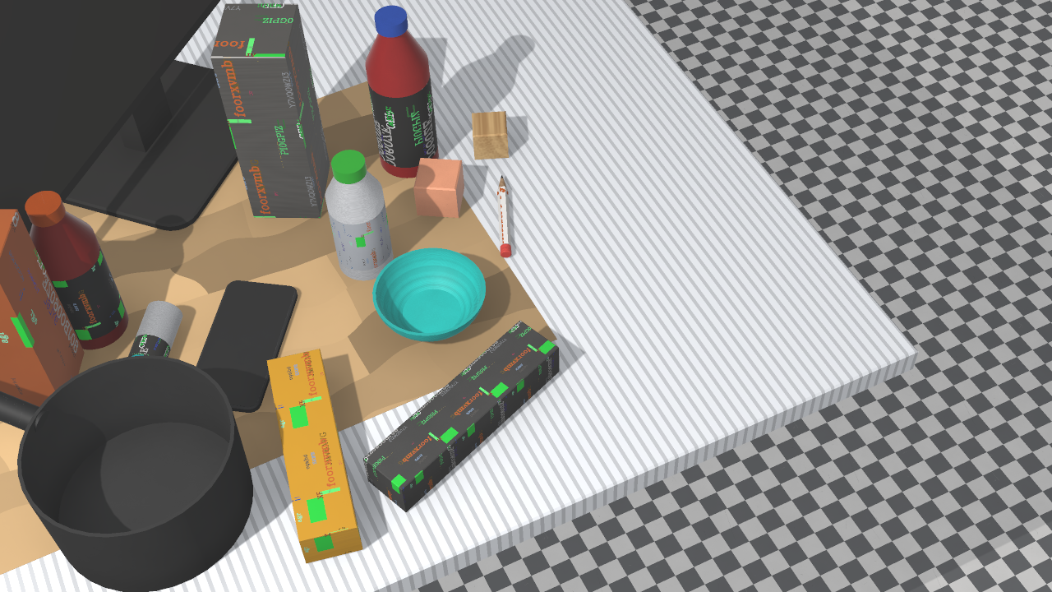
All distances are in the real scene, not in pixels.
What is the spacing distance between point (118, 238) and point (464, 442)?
0.436 meters

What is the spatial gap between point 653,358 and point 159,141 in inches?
22.43

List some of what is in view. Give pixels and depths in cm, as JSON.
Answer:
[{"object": "monitor", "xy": [101, 92], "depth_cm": 129.0}, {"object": "block", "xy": [439, 187], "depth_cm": 132.4}]

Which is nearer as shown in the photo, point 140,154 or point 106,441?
point 106,441

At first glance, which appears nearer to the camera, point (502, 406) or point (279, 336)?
point (502, 406)

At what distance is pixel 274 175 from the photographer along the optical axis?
131.4cm

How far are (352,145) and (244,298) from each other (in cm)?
22.4

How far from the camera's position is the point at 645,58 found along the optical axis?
149.4cm

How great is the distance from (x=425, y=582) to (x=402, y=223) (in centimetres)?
38.0

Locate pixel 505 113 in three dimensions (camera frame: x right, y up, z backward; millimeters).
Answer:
(-20, 186, -1398)

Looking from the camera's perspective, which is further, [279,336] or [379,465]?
[279,336]

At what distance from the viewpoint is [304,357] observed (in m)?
1.204

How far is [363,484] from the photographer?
1165 mm

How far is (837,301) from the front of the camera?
1.275 metres

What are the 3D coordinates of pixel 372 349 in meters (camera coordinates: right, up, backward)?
(-0.140, -0.048, -1.256)

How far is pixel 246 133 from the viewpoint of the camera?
127.2 cm

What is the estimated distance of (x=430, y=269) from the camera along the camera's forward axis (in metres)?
1.292

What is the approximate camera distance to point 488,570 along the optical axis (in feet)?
6.931
